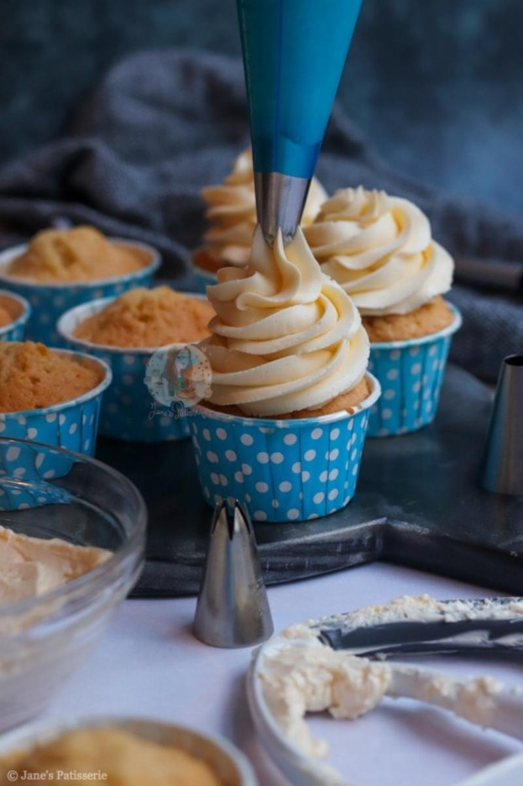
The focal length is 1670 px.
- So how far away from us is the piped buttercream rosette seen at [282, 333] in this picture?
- Approx. 56.5 centimetres.
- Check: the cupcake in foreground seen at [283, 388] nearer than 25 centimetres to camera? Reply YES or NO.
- NO.
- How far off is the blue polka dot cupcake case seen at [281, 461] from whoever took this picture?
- Approx. 57.5 centimetres.
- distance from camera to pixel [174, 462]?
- Approx. 63.8 centimetres.
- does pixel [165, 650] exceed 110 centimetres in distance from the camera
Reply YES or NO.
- NO.
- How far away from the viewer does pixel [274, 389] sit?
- Approx. 56.1 centimetres.
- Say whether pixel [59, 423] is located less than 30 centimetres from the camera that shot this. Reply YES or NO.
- NO.
